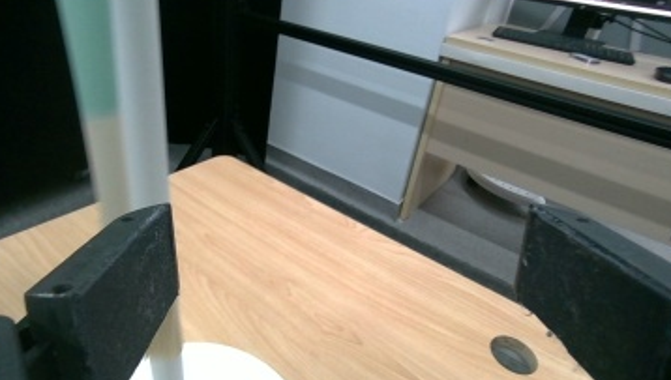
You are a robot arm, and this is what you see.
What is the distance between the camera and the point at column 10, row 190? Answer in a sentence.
The point at column 10, row 190 sits 1.32 m from the camera.
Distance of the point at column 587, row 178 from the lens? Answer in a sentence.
The point at column 587, row 178 sits 1.31 m from the camera.
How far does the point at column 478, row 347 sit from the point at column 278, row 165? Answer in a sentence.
distance from the point at column 278, row 165 to the point at column 478, row 347 is roughly 1.61 m
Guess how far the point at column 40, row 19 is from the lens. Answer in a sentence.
In this image, the depth of the point at column 40, row 19 is roughly 1.20 m.
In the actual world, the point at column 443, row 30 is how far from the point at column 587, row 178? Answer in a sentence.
The actual distance between the point at column 443, row 30 and the point at column 587, row 178 is close to 0.65 m.
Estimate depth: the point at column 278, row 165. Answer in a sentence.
The z-distance from the camera to the point at column 278, row 165 is 1.98 m.
